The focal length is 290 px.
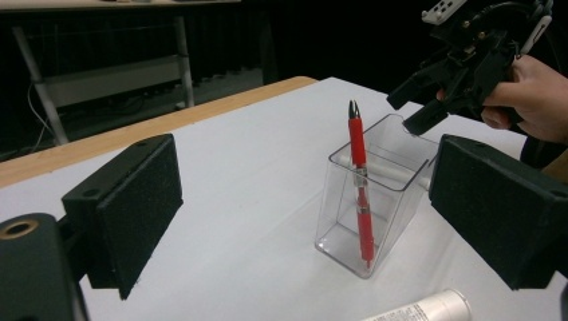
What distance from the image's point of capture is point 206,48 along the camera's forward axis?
7.766 feet

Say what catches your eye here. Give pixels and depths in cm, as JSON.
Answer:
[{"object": "holder", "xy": [395, 194], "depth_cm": 20.1}]

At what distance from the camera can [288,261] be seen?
0.270 metres

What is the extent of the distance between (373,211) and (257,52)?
2.783 meters

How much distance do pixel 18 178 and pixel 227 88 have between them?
208.7 cm

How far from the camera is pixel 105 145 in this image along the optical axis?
0.452 meters

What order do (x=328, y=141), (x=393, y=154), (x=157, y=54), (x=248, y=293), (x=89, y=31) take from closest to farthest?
(x=248, y=293) → (x=393, y=154) → (x=328, y=141) → (x=89, y=31) → (x=157, y=54)

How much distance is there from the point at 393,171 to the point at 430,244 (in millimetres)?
82

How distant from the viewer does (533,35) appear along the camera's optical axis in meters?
0.273

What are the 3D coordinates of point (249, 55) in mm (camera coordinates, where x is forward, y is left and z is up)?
(2714, 318, 985)

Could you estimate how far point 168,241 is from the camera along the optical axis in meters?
0.283

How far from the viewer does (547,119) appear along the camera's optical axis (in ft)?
0.968

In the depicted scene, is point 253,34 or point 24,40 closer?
point 24,40

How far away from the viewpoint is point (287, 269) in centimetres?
26.3

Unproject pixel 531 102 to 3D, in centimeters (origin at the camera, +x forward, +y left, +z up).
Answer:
(28.9, -24.8, 5.9)

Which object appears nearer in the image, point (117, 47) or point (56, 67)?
point (56, 67)

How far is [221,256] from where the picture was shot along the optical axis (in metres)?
0.272

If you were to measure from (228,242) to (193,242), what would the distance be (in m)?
0.034
